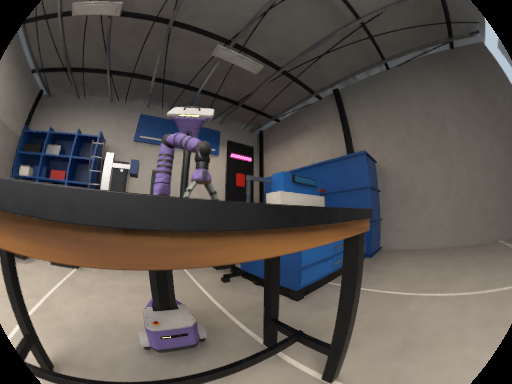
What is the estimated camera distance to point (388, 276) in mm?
1738

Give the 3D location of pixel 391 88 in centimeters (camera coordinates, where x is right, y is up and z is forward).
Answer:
(379.4, 289.8, 318.4)

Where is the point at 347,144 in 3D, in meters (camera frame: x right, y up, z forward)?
(2.615, 1.357, 4.360)

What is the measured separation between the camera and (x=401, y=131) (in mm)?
3119

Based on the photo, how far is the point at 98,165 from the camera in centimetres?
374.3

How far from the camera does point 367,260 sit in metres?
2.732

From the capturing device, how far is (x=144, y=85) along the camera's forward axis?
436.0cm

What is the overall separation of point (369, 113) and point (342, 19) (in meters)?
2.709

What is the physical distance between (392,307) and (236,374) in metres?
1.450

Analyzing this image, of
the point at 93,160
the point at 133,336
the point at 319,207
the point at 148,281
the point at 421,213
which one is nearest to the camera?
the point at 319,207

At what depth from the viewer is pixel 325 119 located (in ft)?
16.827

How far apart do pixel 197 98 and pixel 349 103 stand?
531.6cm

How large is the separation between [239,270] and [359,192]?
9.352 ft

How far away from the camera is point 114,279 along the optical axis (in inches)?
61.53

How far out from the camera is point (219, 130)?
23.146ft

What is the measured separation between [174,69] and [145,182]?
3817 mm

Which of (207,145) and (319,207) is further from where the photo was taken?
(207,145)

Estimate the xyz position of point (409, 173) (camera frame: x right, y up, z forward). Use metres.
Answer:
(3.668, 0.442, 2.986)

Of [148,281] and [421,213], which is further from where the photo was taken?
[421,213]

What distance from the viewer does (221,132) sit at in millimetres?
7104

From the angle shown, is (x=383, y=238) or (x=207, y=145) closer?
(x=207, y=145)

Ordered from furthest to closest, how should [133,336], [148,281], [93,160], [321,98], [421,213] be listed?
[321,98]
[93,160]
[421,213]
[148,281]
[133,336]

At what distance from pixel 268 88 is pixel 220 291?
5.944m
